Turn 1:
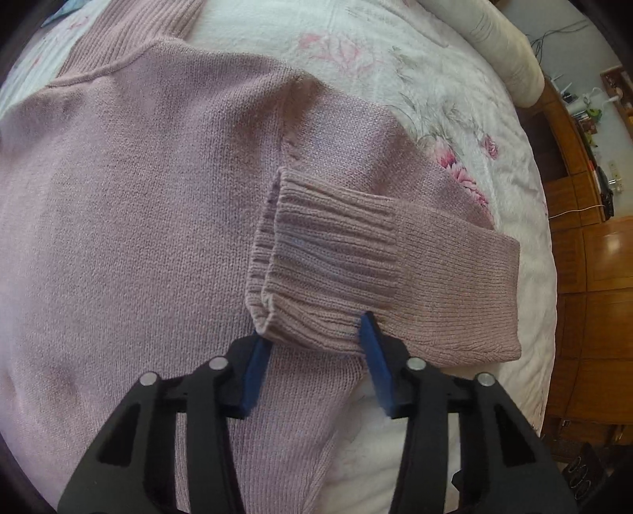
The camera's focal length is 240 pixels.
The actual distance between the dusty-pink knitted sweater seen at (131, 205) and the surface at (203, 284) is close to 57 millimetres.
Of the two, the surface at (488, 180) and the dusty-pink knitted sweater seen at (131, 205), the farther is the surface at (488, 180).
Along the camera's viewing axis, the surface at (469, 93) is 264 millimetres out.
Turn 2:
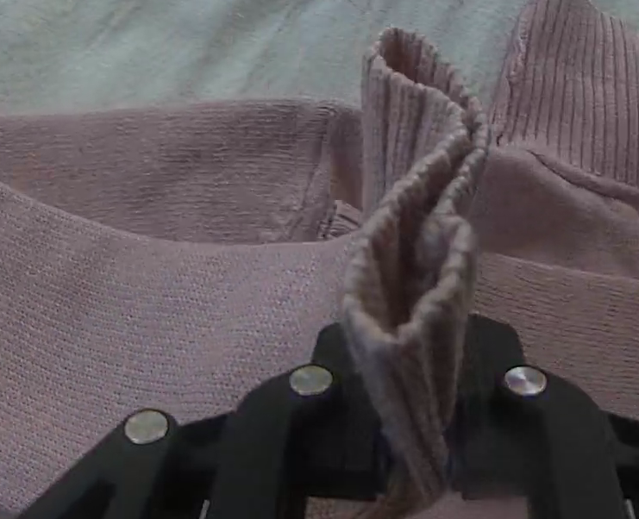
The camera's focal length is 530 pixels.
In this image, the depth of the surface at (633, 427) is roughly 71 millimetres.
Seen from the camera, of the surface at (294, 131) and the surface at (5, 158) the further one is the surface at (294, 131).
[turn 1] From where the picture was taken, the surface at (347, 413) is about 122 millimetres away.
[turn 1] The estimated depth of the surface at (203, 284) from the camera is 105 millimetres.
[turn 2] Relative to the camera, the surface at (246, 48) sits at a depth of 262 millimetres.
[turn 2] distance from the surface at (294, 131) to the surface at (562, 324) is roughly 170 millimetres
